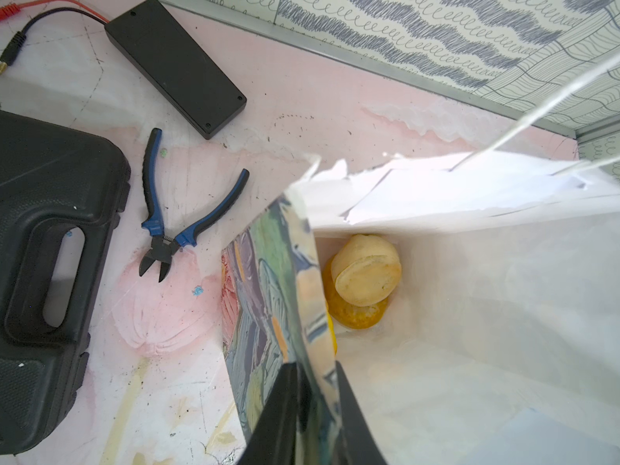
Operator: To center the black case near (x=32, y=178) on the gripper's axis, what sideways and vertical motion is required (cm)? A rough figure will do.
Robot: Left: 21 cm, then up: 3 cm
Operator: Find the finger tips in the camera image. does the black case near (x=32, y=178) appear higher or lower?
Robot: Higher
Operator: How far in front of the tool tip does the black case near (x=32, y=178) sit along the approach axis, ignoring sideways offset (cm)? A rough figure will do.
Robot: 14 cm
